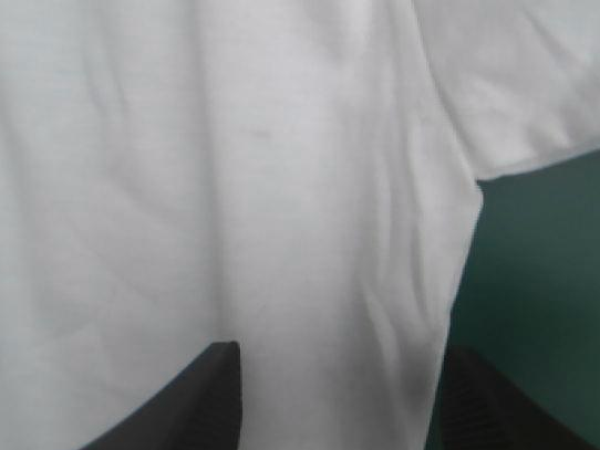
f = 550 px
Prompt: Looking at the picture, would you say the sleeve at column 544, row 82 is left or right of the T-shirt at column 251, row 171?
Response: Right

Prompt: robot gripper, reach the sleeve at column 544, row 82: which vertical image direction?
Response: Up

Prompt: Should the gripper move down or up in the image if it needs to back off from the T-shirt at column 251, row 171?
Response: Down

Prompt: Does forward motion of 50 millimeters put the gripper's fingertips on the near side of the point level with the sleeve at column 544, row 82? Answer yes or no.
Response: No

